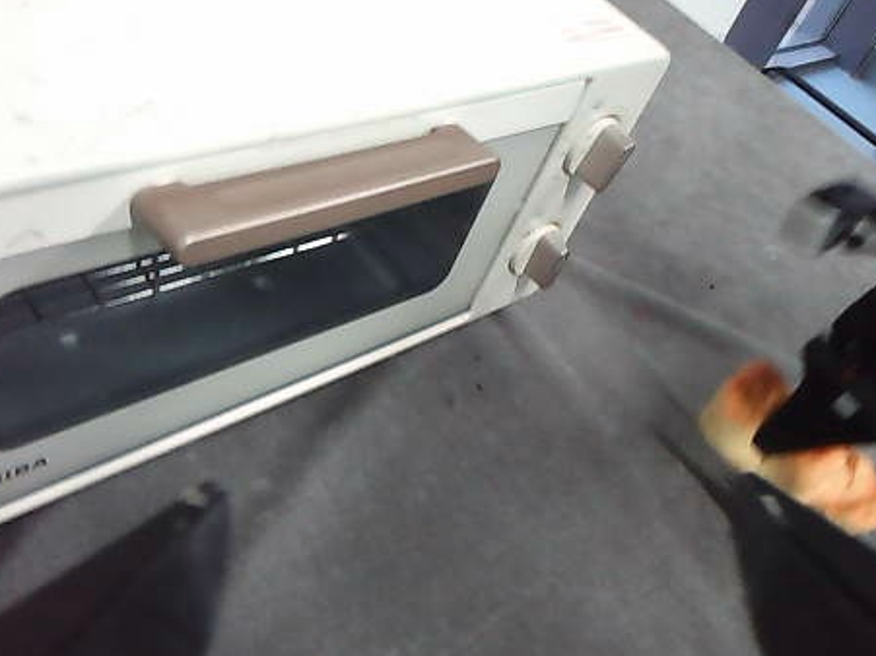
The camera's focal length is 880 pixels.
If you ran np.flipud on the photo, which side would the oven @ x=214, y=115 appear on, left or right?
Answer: Left
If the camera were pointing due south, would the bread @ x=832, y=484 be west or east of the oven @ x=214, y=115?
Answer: West
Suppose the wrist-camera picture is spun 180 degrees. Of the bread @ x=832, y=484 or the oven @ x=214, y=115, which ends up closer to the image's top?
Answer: The bread
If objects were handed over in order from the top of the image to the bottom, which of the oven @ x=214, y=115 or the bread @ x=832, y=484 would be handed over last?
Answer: The bread
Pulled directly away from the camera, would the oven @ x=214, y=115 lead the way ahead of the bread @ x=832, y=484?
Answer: No
